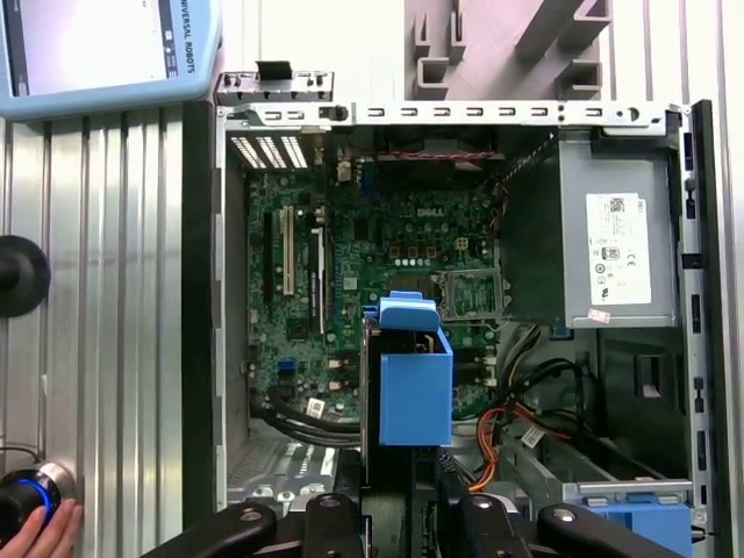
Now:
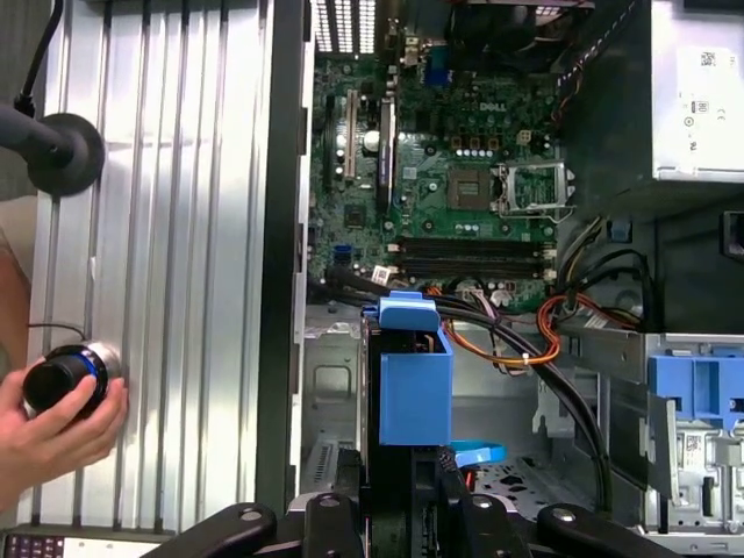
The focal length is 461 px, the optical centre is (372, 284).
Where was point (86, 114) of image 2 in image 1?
[30, 235]
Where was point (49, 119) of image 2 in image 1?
out of view
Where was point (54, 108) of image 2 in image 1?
out of view
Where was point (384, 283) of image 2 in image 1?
[319, 413]
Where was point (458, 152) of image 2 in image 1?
[396, 262]
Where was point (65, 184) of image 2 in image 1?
[13, 305]
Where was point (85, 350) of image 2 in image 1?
[38, 473]
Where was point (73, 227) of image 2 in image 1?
[23, 347]
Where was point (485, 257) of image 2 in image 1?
hidden
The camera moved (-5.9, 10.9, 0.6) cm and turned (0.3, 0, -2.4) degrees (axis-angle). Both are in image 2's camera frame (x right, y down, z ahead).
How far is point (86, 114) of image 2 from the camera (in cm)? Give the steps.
Same point in image 1: (30, 235)
Lens distortion: small
With the camera's turn undone = (30, 235) rotated by (-0.3, 0, 2.4) degrees = (33, 223)
Shift in y = 223 - 114 = 109 px
Pixels from centre = 223 - 284 = -61 px
Depth = (focal length * move down - pixels from centre * move ahead) / shift = (461 * 10.9 - (-61) * 0.6) / 109 = (5024.9 - (-36.6)) / 109 = 5061.5 / 109 = 46.4 cm
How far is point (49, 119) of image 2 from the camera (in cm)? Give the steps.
Same point in image 1: out of view, so can't triangulate
Estimated depth ≈ 45.4 cm
